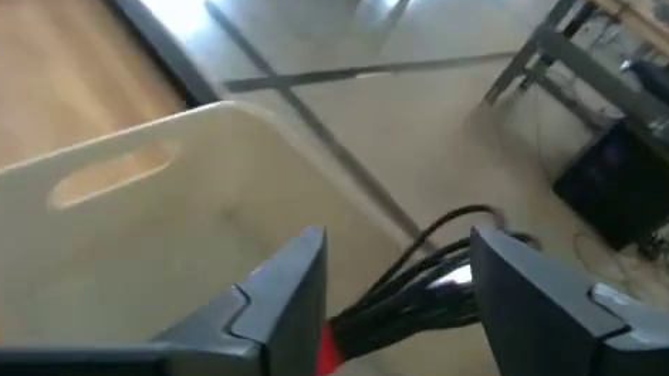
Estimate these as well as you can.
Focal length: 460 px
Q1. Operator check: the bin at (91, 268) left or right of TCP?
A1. left

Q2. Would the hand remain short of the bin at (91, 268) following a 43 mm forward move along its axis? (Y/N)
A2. Y

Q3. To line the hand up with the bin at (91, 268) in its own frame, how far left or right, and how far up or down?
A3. left by 136 mm / down by 59 mm

